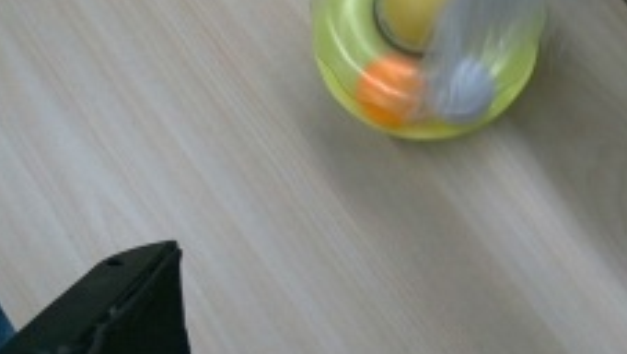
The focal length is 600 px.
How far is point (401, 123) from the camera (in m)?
0.22
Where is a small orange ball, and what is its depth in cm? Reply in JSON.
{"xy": [390, 89], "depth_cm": 21.2}
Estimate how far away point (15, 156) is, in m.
0.28
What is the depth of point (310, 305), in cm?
25.7
